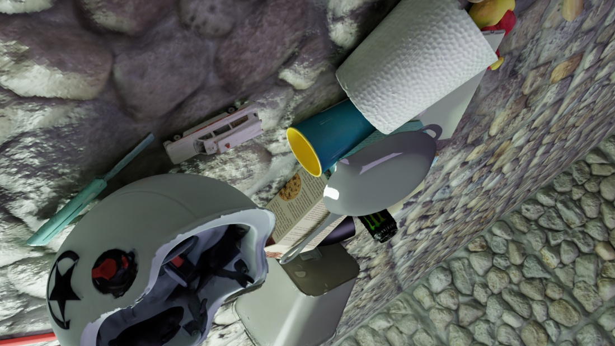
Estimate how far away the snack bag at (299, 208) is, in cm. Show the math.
Edges: (303, 169), (303, 251)
True size ≈ 13.9 cm
Size in pixels = 251 - 169 = 82 px
Focal length ≈ 510 px
Distance = focal length · true size / size in pixels = 510 · 13.9 / 82 = 86.5 cm
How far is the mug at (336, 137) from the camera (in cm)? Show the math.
Edges: (296, 158), (357, 108)
True size ≈ 11.0 cm
Size in pixels = √((357 - 296)² + (158 - 108)²) = 79 px
Distance = focal length · true size / size in pixels = 510 · 11.0 / 79 = 71.0 cm
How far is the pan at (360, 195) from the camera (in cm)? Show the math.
Edges: (280, 262), (441, 128)
True size ≈ 32.9 cm
Size in pixels = √((441 - 280)² + (262 - 128)²) = 209 px
Distance = focal length · true size / size in pixels = 510 · 32.9 / 209 = 80.3 cm
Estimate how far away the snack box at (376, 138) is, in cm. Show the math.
Edges: (325, 173), (433, 133)
True size ≈ 18.4 cm
Size in pixels = √((433 - 325)² + (173 - 133)²) = 115 px
Distance = focal length · true size / size in pixels = 510 · 18.4 / 115 = 81.6 cm
